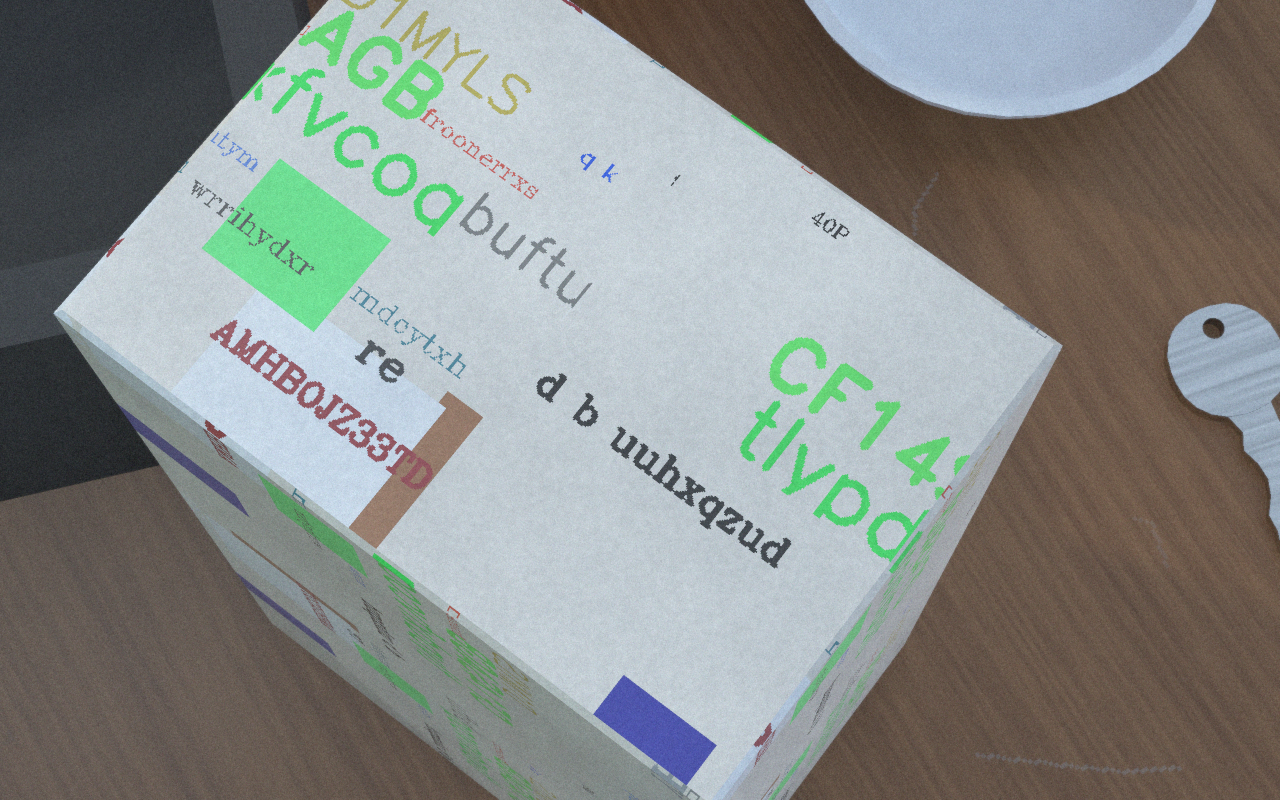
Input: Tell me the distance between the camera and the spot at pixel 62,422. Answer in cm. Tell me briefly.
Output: It's about 40.7 centimeters away.
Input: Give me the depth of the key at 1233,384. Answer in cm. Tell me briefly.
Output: 44.2 centimeters.
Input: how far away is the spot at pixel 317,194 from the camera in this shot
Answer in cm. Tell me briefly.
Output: About 27.4 centimeters from the camera.
